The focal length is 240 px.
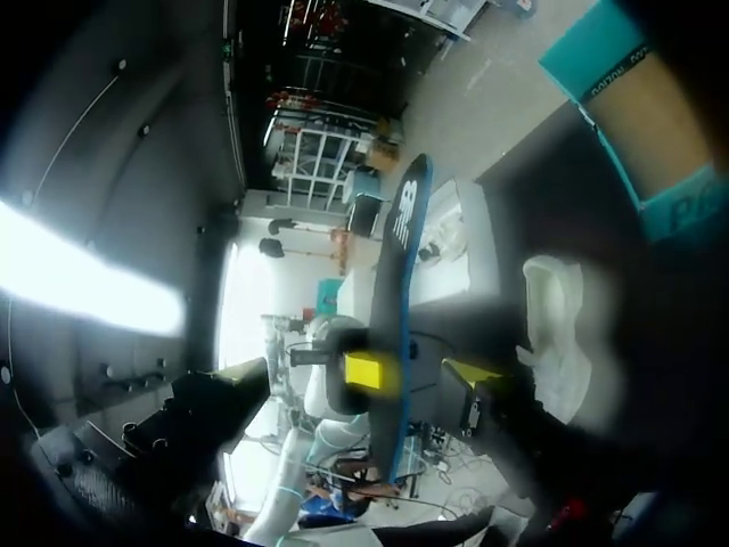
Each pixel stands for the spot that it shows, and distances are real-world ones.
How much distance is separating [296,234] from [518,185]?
4.642 meters

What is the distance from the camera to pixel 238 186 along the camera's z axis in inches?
177.66

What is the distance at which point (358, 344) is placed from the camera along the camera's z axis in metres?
0.265

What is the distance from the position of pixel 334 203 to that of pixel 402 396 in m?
5.039

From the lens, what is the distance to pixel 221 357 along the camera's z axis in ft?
12.657

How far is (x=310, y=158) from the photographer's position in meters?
3.787

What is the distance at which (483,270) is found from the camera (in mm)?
465

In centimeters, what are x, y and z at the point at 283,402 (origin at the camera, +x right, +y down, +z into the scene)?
(-55.3, 95.5, 155.6)

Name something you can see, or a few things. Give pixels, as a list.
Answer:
- insole (399, 296)

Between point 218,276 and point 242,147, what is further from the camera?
point 218,276

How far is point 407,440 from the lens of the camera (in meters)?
1.639

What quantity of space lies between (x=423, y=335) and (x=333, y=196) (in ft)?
13.931

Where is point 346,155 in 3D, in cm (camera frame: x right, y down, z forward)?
(-17.3, -200.3, 369.1)

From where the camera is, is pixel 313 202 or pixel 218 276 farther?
pixel 313 202

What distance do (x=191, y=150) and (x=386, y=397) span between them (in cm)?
402.3

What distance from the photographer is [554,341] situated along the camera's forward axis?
24.7 cm

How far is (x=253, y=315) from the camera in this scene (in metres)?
4.210

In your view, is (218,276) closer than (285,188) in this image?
Yes
